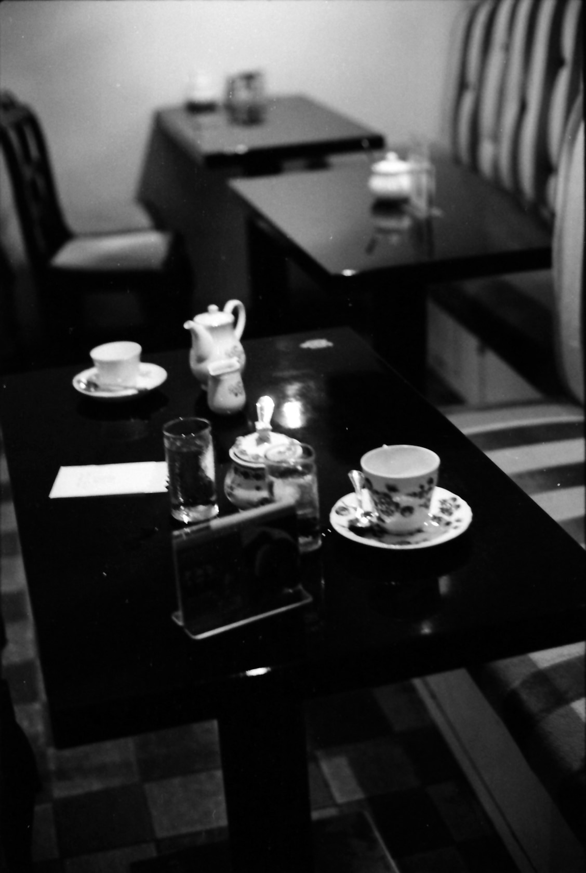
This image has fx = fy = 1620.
> Which is farther from the spot the photo was taken from, the point at (173, 361) or the point at (38, 56)?
I think the point at (173, 361).
> How far is the white saucer seen at (427, 535) from where the picture was taken? Roughly is fine.
6 feet or so.
> If I'm looking through this camera, how far away is the white paper card? Roughly is fine.
Maybe 6 feet.
> How far is the white paper card seen at (111, 479) from the drinking glass of water seen at (296, 488)? Roughly is fine.
The distance is about 1 foot.
> distance from camera to the condiment jar seen at (252, 460)? Roughly is fine.
The camera is 6 feet from the condiment jar seen at (252, 460).
> What depth does the camera see the white teacup seen at (401, 484) at? Roughly is fine.
Approximately 6 feet.
> I'd like the distance from the camera to the drinking glass of water seen at (296, 488). Roughly is fine.
6 feet from the camera.
